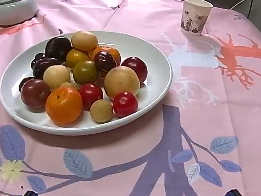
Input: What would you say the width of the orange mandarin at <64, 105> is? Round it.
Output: 0.04 m
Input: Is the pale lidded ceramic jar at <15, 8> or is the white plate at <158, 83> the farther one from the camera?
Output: the pale lidded ceramic jar
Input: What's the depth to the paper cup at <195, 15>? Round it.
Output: 0.43 m
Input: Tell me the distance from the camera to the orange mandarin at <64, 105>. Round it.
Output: 0.24 m
